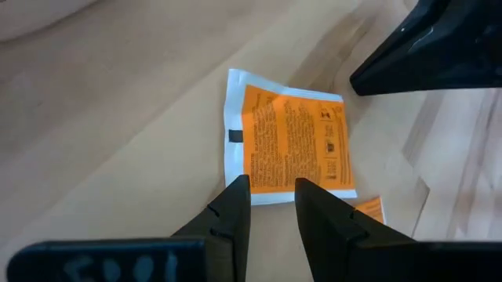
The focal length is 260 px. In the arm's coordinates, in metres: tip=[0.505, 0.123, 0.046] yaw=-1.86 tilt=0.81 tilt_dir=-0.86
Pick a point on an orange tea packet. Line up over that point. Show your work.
Orange tea packet: at (292, 147)
Where the gripper would land: (254, 192)
Error right in the image: about 0.022 m
Error up in the image: about 0.024 m
Image right, in the arm's axes = (cos(yaw), sin(yaw)) = (cos(-1.86), sin(-1.86)) = (-0.285, -0.958)
Image up, in the arm's axes = (-sin(yaw), cos(yaw)) = (0.958, -0.285)
Move = error right * image right + error up * image up = 0.022 * (-0.285, -0.958) + 0.024 * (0.958, -0.285) = (0.017, -0.028) m
Goal = tip + move = (0.505, 0.123) + (0.017, -0.028) = (0.522, 0.095) m
Length of the move = sqrt(0.017^2 + (-0.028)^2) = 0.033 m
Lined up before the move (within 0.02 m)? 0.033 >= 0.02, so no
